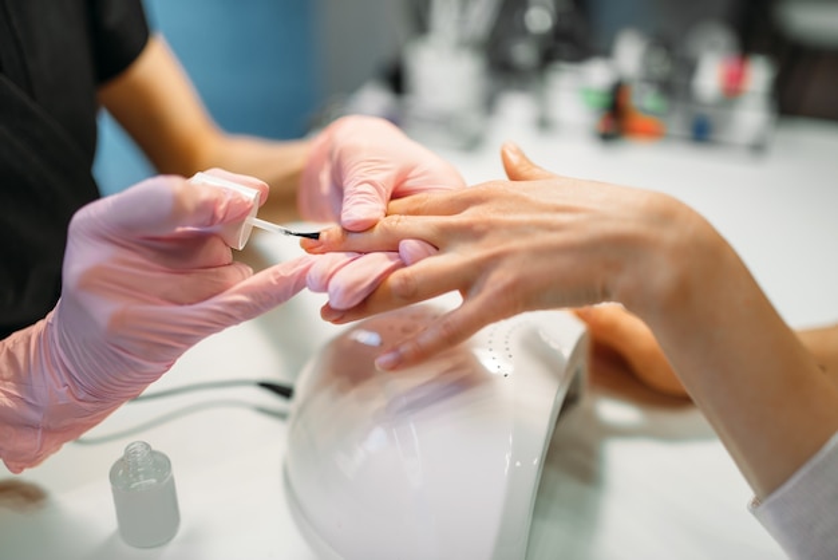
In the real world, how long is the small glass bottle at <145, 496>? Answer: 5.1 cm
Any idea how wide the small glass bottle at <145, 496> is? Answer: 2.9 cm
